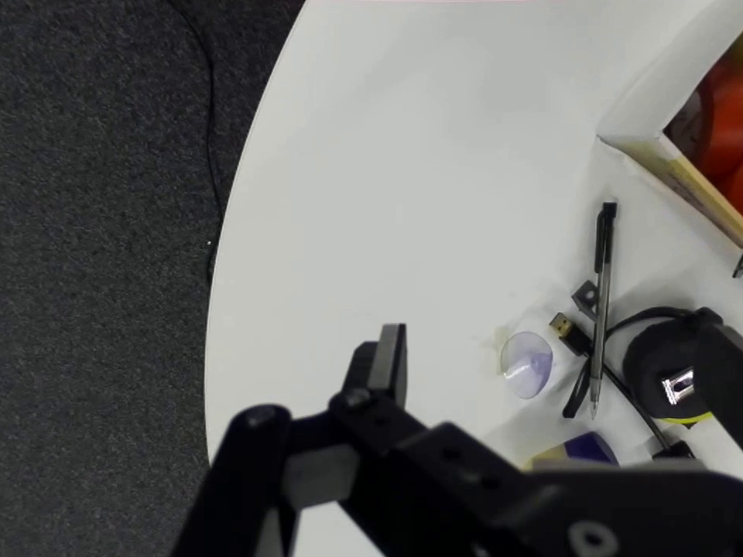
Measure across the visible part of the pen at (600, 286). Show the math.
Actual size ≈ 13.6 cm
Edges: (591, 401), (608, 202)
Size in pixels = √((608 − 591)² + (401 − 202)²) = 200 px
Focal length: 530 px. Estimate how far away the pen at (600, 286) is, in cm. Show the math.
Depth = focal length × actual size / size in pixels = 530 × 13.6 / 200 = 36.0 cm
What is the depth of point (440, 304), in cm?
36.6
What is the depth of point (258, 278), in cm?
36.4
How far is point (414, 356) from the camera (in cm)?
37.7
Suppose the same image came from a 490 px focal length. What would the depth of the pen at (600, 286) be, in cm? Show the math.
Depth = focal length × actual size / size in pixels = 490 × 13.6 / 200 = 33.3 cm
